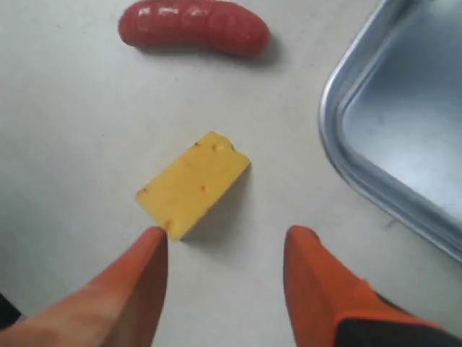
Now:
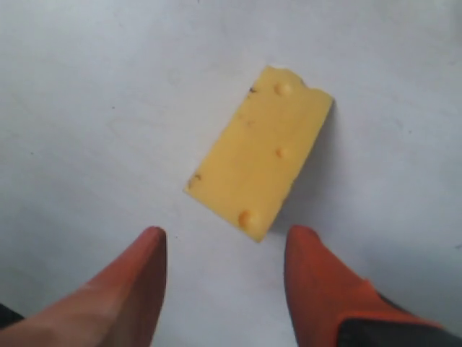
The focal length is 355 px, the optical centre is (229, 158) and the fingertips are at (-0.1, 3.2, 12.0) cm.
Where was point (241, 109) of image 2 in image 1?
[185, 154]
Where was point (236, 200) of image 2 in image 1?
[166, 212]
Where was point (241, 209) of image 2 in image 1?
[168, 218]
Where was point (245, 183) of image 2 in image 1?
[174, 201]
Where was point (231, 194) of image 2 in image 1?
[163, 205]
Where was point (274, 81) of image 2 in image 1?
[213, 141]
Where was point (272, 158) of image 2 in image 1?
[197, 191]
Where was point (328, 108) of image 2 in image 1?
[245, 166]
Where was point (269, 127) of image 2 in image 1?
[201, 170]
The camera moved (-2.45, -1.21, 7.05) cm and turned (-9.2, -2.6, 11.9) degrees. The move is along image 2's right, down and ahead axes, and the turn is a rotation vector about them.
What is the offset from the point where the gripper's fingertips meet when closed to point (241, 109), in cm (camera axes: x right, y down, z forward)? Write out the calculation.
Match in image 1: (185, 154)
Lens distortion: small
Without the rotation = (185, 154) rotated by (9.2, 2.6, -11.9) degrees = (195, 105)
Disparity in x = 195 - 241 = -46 px
Pixels from centre = 195 - 229 = -34 px
Depth = (focal length × move right - pixels from centre × move ahead) / disparity = (355 × (-2.45) - (-34) × 7.05) / (-46) = (-869.75 - (-239.7)) / (-46) = -630.05 / (-46) = 13.7 cm
Right of the camera = (x - centre x) × depth / focal length = (241 - 229) × 13.7 / 355 = 0.5 cm
Down from the camera = (y - centre y) × depth / focal length = (109 - 158) × 13.7 / 355 = -1.9 cm
Offset = (right, down, depth) - fingertips = (0.5, -1.9, 13.7) - (-0.1, 3.2, 12.0) = (0.6, -5.1, 1.7) cm
Between the fingers? no
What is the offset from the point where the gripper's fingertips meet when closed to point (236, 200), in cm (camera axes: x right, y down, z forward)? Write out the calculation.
Match in image 1: (166, 212)
Lens distortion: small
Without the rotation = (166, 212) rotated by (9.2, 2.6, -11.9) degrees = (190, 165)
Disparity in x = 190 - 236 = -46 px
Pixels from centre = 190 - 229 = -39 px
Depth = (focal length × move right - pixels from centre × move ahead) / disparity = (355 × (-2.45) - (-39) × 7.05) / (-46) = (-869.75 - (-274.95)) / (-46) = -594.8 / (-46) = 12.9 cm
Right of the camera = (x - centre x) × depth / focal length = (236 - 229) × 12.9 / 355 = 0.3 cm
Down from the camera = (y - centre y) × depth / focal length = (200 - 158) × 12.9 / 355 = 1.5 cm
Offset = (right, down, depth) - fingertips = (0.3, 1.5, 12.9) - (-0.1, 3.2, 12.0) = (0.4, -1.7, 0.9) cm
Between the fingers? maybe
